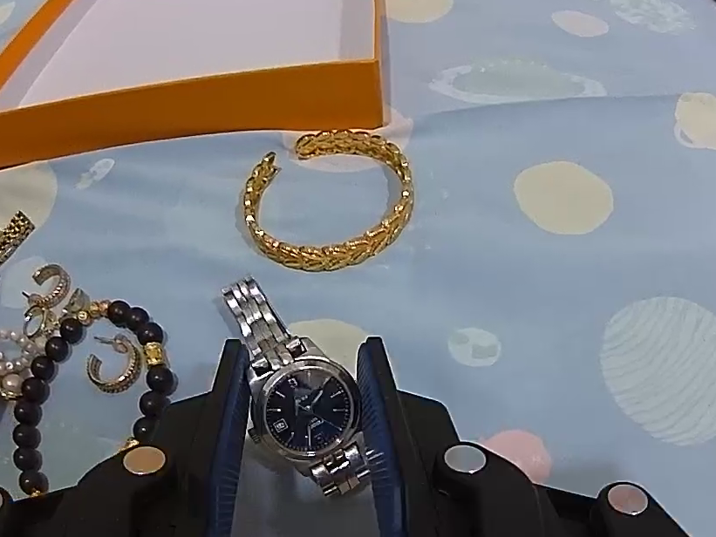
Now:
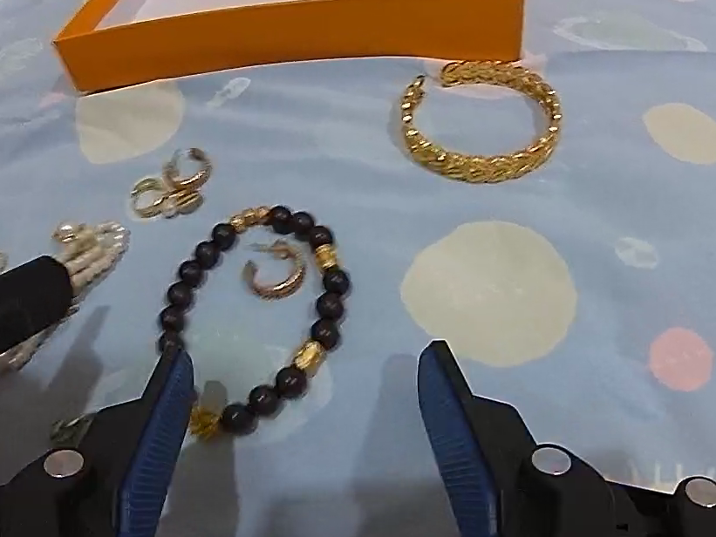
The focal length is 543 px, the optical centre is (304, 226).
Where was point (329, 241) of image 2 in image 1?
[157, 339]
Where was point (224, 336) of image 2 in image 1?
[67, 428]
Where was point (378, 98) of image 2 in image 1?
[229, 177]
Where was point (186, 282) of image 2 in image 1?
[37, 375]
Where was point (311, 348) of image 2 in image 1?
[133, 444]
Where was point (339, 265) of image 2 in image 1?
[164, 363]
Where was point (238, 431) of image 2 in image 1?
hidden
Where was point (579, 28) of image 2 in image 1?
[459, 79]
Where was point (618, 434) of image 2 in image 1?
out of view
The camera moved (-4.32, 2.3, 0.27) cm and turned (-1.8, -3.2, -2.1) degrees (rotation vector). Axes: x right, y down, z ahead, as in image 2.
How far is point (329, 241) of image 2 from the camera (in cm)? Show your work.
Match in image 1: (157, 339)
Lens distortion: small
With the camera's turn undone = (157, 339) rotated by (1.8, 3.2, 2.1) degrees = (186, 315)
Disparity in x = 186 - 329 = -143 px
Pixels from centre = 186 - 304 = -118 px
Depth = (focal length · move right - pixels from centre · move ahead) / disparity = (543 · (-4.32) - (-118) · 0.27) / (-143) = (-2345.76 - (-31.86)) / (-143) = -2313.9 / (-143) = 16.2 cm
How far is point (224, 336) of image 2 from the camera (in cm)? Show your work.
Match in image 1: (67, 428)
Lens distortion: too large to triangulate
Estimated depth ≈ 15.0 cm
